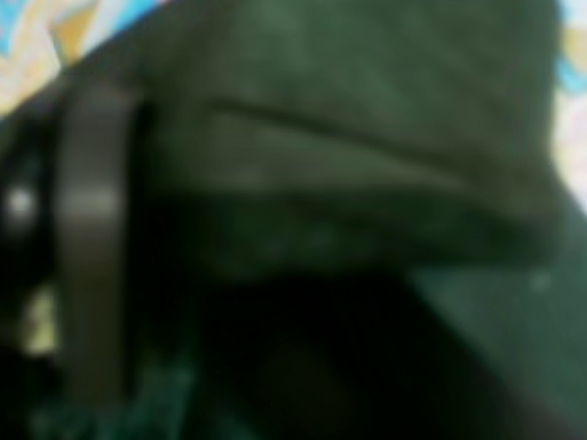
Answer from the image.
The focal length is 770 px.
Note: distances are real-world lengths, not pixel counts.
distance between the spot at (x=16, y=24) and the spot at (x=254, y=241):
7.1 in
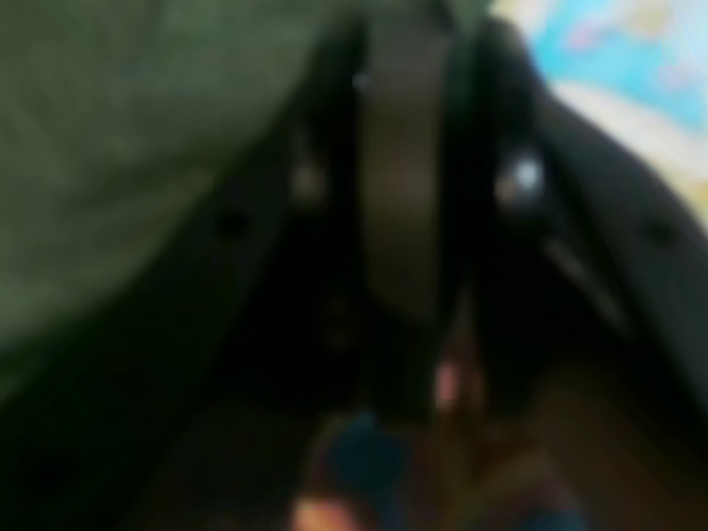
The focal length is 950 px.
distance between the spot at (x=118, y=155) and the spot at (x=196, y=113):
0.5 in
